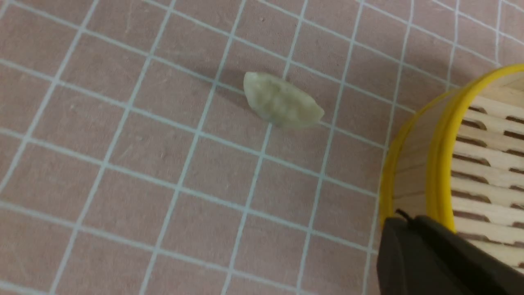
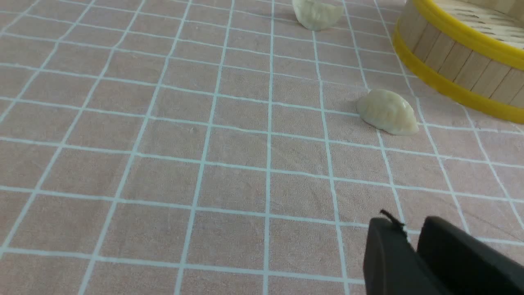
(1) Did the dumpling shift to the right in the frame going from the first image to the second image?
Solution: yes
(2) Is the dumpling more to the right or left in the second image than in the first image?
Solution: right
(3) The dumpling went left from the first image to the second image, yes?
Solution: no
